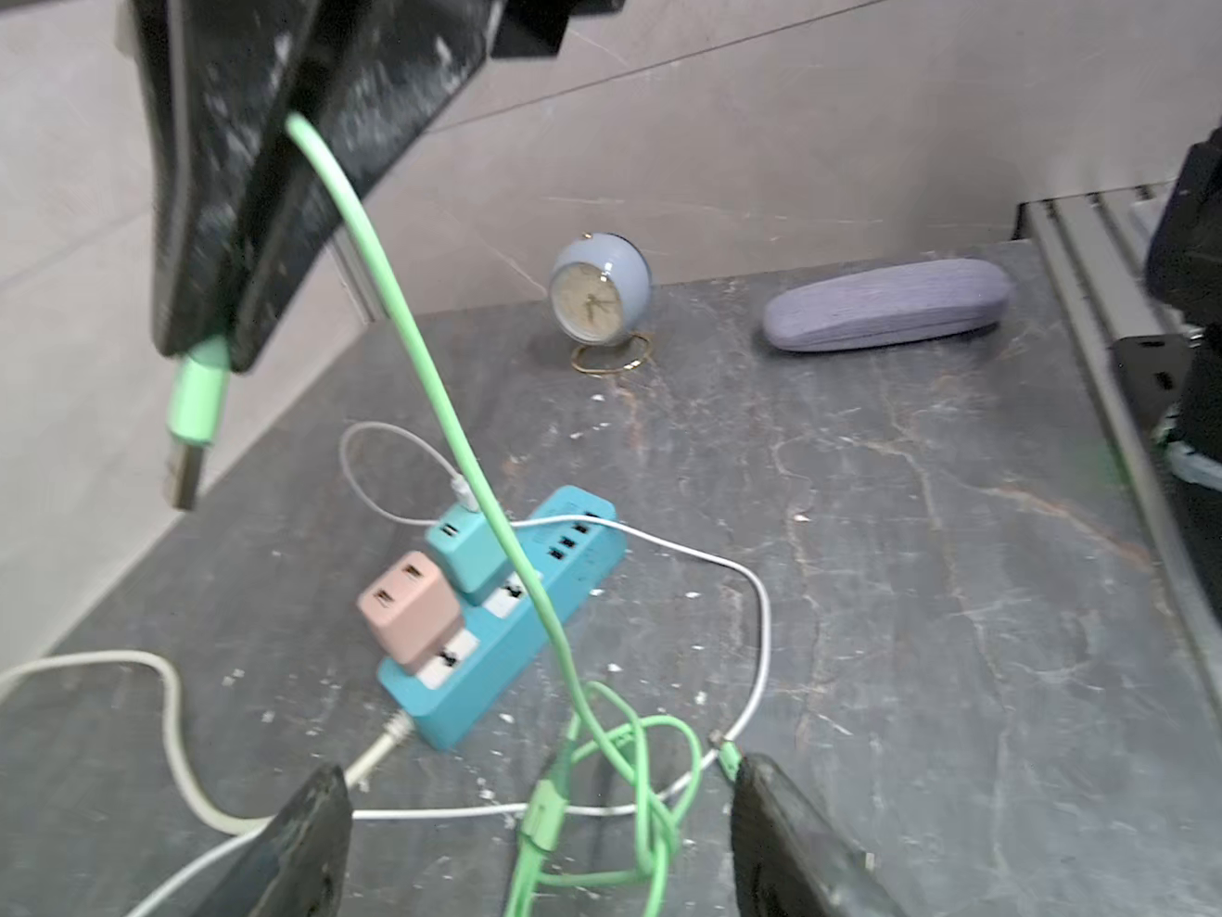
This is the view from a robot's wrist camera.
With x increasing rightward in the image, would sorting the list [the pink charger, the round clock] by descending x leave it unchanged?
A) yes B) no
Answer: B
Sweeping a vertical line from the image's left edge toward its right, would it reach the pink charger before the round clock?
A) yes B) no
Answer: A
If something moved straight from the lens to each object at the same pace, which trip, to the round clock or the pink charger, would be quicker?
A) the pink charger B) the round clock
Answer: A
Would a camera move just long enough to touch the round clock be too short to touch the pink charger?
A) yes B) no
Answer: B
For a close-range photo scan at the same distance, which of the pink charger or the round clock would take fewer shots to cover completely?
A) the round clock B) the pink charger
Answer: B
If the round clock were tagged 'small' and the pink charger tagged 'large', would the tags be wrong?
A) yes B) no
Answer: A
